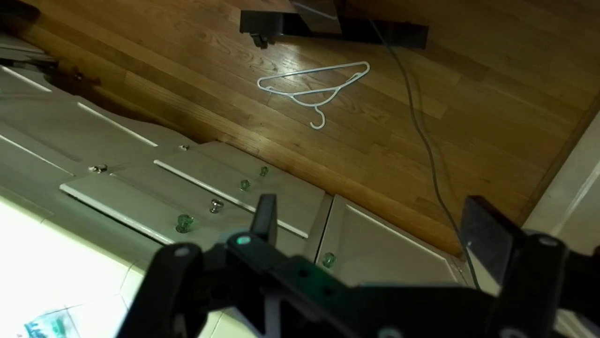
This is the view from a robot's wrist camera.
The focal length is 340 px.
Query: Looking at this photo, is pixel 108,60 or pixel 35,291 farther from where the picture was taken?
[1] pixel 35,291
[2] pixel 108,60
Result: 2
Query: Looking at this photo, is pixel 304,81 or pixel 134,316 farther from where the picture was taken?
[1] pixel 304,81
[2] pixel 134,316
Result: 1
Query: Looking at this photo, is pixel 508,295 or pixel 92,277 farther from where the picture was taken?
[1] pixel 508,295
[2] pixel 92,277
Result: 2
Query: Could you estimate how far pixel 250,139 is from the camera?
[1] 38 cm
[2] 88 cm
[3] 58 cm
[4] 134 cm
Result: 4
